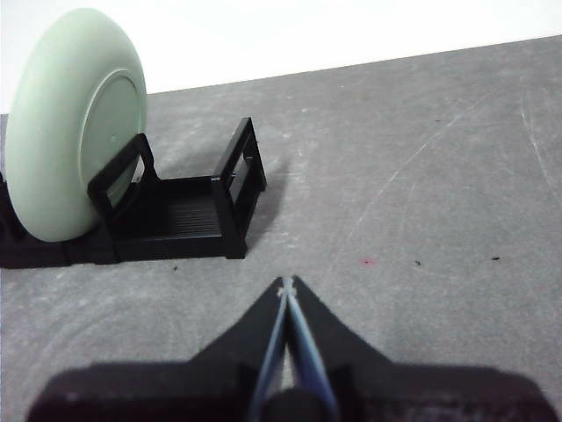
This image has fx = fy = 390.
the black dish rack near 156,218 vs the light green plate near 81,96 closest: the light green plate
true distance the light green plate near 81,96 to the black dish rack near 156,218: 14.7cm
